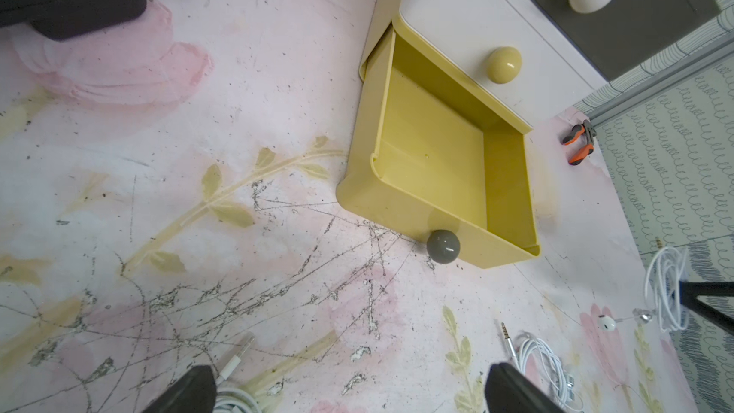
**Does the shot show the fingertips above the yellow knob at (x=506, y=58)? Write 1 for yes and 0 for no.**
0

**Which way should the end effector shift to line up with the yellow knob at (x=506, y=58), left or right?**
right

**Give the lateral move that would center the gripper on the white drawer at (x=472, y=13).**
right by 10.2 cm

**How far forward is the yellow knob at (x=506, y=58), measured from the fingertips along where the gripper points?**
~22.1 cm

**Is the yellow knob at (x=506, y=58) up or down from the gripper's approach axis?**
up

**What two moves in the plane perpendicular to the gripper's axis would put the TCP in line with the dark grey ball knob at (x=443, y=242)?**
right by 8.0 cm; down by 4.3 cm

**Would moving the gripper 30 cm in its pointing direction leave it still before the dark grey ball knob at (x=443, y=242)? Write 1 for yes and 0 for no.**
0

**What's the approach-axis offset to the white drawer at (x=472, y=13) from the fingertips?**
~22.7 cm

